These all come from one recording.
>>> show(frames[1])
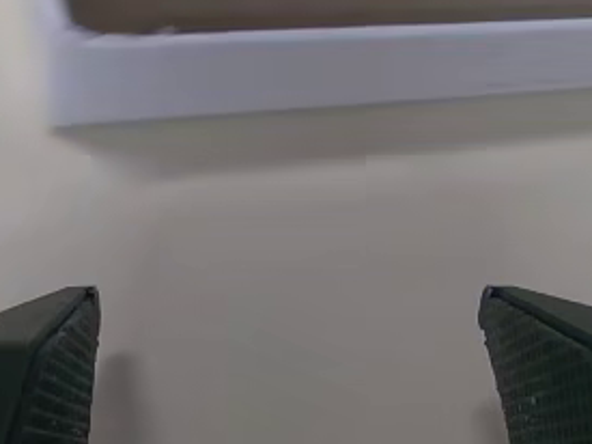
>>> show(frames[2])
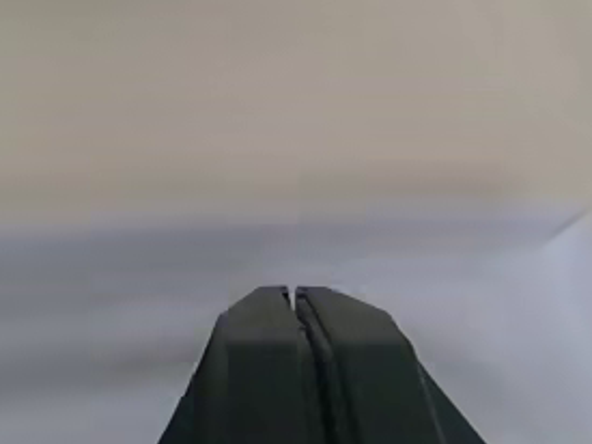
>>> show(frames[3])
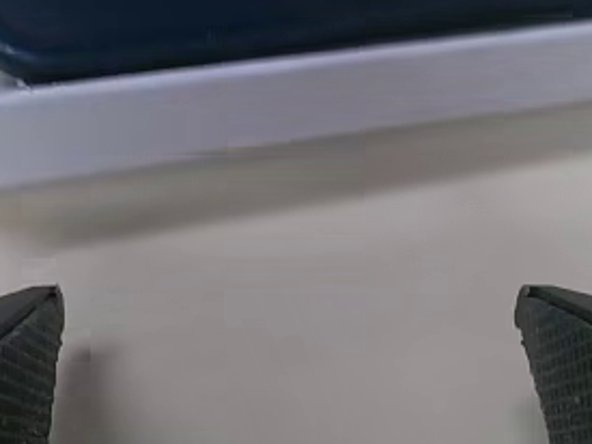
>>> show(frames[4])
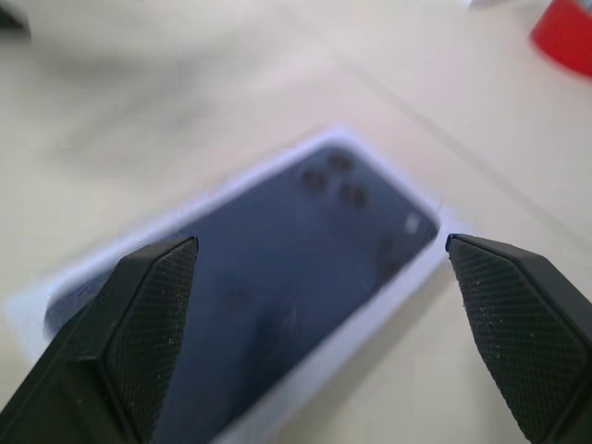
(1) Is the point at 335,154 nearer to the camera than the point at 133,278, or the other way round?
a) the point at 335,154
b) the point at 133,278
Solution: b
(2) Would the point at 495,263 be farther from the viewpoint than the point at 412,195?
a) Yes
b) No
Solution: b
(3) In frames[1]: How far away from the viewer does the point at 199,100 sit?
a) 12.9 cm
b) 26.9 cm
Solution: a
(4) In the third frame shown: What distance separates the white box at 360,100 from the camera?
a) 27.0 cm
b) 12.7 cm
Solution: b
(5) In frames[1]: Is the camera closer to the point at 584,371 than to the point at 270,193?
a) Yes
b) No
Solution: a
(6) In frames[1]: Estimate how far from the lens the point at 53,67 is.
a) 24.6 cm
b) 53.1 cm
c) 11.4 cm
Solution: c
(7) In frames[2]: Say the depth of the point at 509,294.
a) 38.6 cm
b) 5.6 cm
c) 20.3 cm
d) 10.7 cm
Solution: c
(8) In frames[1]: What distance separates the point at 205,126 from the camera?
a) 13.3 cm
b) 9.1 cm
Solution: a
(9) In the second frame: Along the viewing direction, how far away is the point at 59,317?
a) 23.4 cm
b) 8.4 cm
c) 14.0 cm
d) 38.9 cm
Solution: c
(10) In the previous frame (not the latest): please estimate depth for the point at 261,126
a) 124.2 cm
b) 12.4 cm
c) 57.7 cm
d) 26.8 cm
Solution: b
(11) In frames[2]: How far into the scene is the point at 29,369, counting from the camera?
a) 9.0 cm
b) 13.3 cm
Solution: b
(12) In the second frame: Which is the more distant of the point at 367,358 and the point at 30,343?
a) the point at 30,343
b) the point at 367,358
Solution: a
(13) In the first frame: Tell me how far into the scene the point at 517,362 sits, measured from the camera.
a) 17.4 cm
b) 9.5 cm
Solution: b
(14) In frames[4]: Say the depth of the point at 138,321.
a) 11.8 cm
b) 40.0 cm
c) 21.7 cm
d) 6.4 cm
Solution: d
